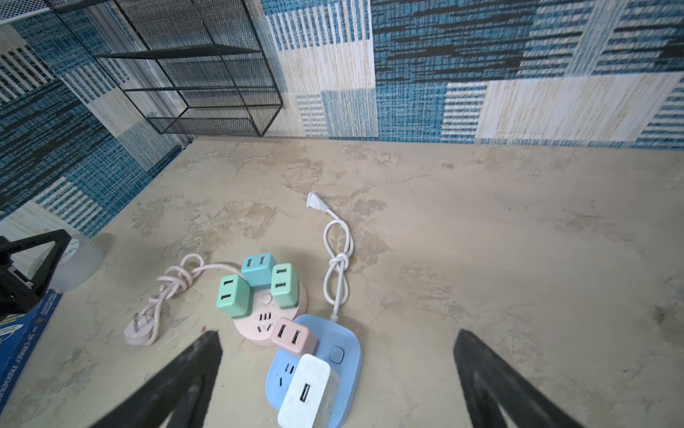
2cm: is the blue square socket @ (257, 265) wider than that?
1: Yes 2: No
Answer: 1
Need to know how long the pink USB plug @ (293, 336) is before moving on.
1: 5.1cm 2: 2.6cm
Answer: 1
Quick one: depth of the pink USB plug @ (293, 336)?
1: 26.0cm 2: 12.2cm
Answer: 1
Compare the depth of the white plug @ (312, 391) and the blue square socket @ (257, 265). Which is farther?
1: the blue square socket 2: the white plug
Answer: 1
